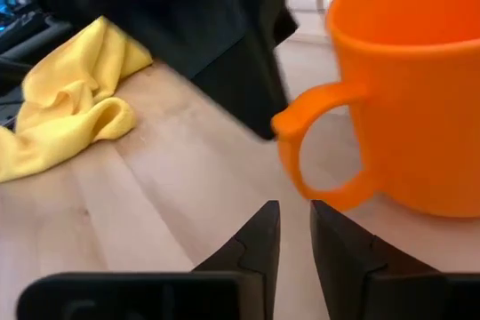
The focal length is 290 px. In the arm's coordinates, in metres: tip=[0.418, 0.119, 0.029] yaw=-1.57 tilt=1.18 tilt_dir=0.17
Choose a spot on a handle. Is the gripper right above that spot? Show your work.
Handle: at (330, 96)
Spot straight below the gripper: (329, 263)
Gap right in the picture ≈ 0.023 m
Gap up in the picture ≈ 0.016 m
Picture right, in the arm's axes = (cos(yaw), sin(yaw)) = (cos(-1.57), sin(-1.57)) = (0.001, -1.000)
Picture up, in the arm's axes = (-sin(yaw), cos(yaw)) = (1.000, 0.001)
Move = gap right × picture right + gap up × picture up = 0.023 × (0.001, -1.000) + 0.016 × (1.000, 0.001) = (0.016, -0.023) m
New position = tip + move = (0.418, 0.119) + (0.016, -0.023) = (0.434, 0.096) m
Distance to move = √(0.016² + (-0.023)²) = 0.028 m
Lined up (within 0.02 m)? 0.028 ≥ 0.02, so no
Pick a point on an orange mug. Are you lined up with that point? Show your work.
Orange mug: at (446, 88)
Spot straight below the gripper: (329, 263)
Gap right in the picture ≈ 0.052 m
Gap up in the picture ≈ 0.003 m
Picture right, in the arm's axes = (cos(yaw), sin(yaw)) = (cos(-1.57), sin(-1.57)) = (0.001, -1.000)
Picture up, in the arm's axes = (-sin(yaw), cos(yaw)) = (1.000, 0.001)
Move = gap right × picture right + gap up × picture up = 0.052 × (0.001, -1.000) + 0.003 × (1.000, 0.001) = (0.003, -0.052) m
New position = tip + move = (0.418, 0.119) + (0.003, -0.052) = (0.421, 0.067) m
Distance to move = √(0.003² + (-0.052)²) = 0.052 m
Lined up (within 0.02 m)? 0.052 ≥ 0.02, so no
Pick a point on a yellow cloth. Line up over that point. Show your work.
Yellow cloth: at (71, 116)
Spot straight below the gripper: (329, 263)
Gap right in the picture ≈ -0.285 m
Gap up in the picture ≈ 0.225 m
Picture right, in the arm's axes = (cos(yaw), sin(yaw)) = (cos(-1.57), sin(-1.57)) = (0.001, -1.000)
Picture up, in the arm's axes = (-sin(yaw), cos(yaw)) = (1.000, 0.001)
Move = gap right × picture right + gap up × picture up = -0.285 × (0.001, -1.000) + 0.225 × (1.000, 0.001) = (0.225, 0.285) m
New position = tip + move = (0.418, 0.119) + (0.225, 0.285) = (0.643, 0.404) m
Distance to move = √(0.225² + 0.285²) = 0.363 m
Lined up before moving (within 0.02 m)? 0.363 ≥ 0.02, so no
